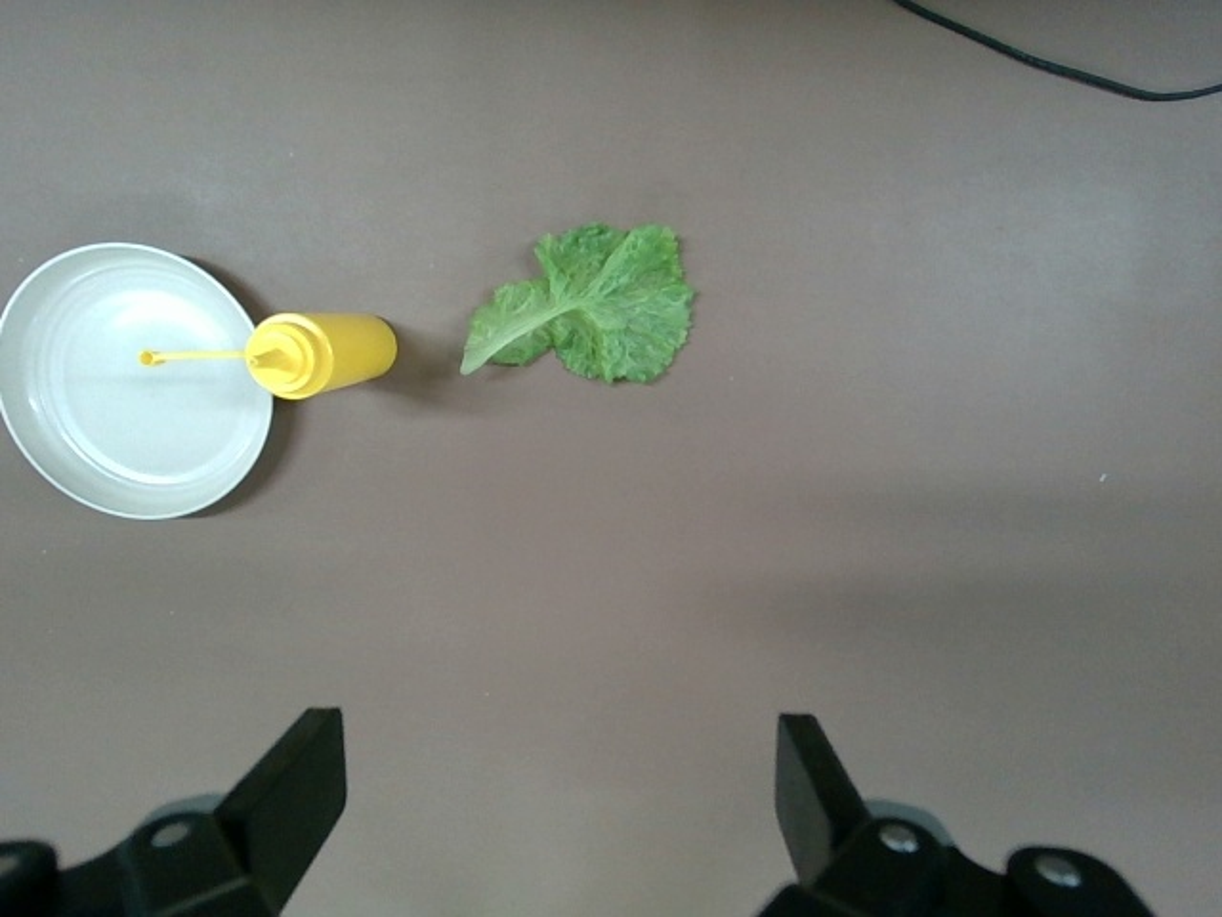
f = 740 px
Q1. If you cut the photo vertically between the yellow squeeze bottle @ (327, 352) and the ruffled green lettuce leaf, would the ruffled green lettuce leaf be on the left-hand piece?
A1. no

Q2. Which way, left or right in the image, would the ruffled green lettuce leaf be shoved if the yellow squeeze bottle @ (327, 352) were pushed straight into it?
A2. right

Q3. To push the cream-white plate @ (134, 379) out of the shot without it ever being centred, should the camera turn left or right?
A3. right

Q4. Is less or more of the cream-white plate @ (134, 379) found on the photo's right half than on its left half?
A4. less

